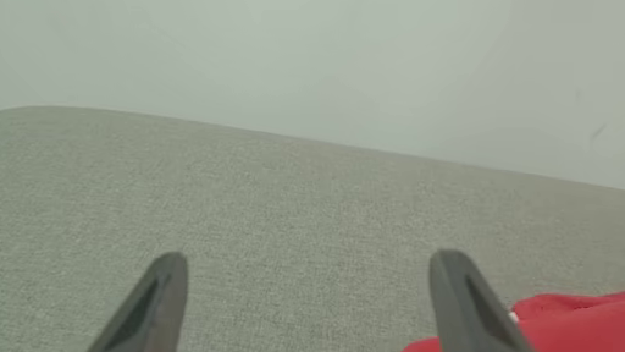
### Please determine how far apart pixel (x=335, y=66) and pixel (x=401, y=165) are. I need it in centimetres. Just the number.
21.8

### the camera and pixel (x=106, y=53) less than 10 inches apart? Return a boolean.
false

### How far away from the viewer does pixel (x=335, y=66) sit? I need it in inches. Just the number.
25.0

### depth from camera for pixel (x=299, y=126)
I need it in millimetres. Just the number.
660

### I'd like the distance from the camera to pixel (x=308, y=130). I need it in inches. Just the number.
26.1

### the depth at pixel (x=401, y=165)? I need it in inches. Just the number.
17.7

